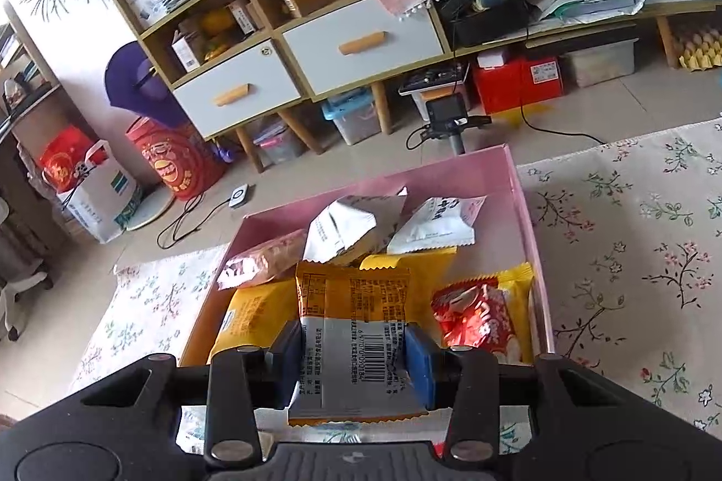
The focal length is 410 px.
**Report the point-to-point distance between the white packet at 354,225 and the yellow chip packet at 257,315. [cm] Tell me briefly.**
About 9.4 centimeters, straight-line.

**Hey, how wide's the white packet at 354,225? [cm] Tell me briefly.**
I'd estimate 6.7 centimeters.

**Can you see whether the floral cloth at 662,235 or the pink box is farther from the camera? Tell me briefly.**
That would be the pink box.

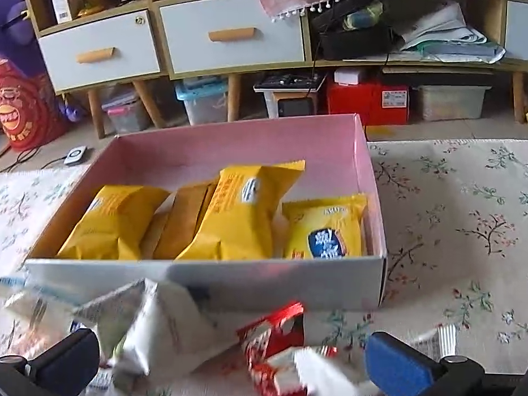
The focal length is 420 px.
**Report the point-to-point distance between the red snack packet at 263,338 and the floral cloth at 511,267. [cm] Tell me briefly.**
About 19.8 centimeters, straight-line.

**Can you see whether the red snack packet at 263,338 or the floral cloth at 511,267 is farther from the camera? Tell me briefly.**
That would be the floral cloth.

